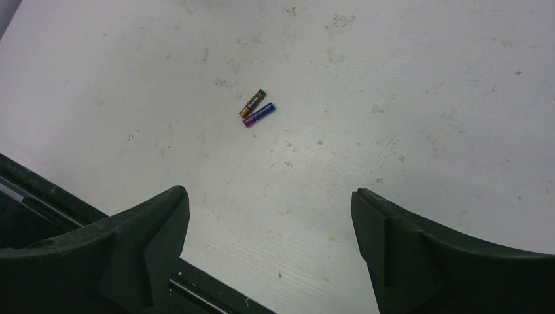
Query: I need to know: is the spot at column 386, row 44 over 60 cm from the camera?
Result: No
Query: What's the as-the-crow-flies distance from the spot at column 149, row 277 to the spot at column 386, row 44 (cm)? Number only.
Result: 34.5
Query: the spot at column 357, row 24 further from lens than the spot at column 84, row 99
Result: No
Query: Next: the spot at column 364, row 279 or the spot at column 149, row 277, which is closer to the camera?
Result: spot at column 149, row 277
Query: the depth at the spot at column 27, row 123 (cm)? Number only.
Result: 45.9
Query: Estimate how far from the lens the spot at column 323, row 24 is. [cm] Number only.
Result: 36.4
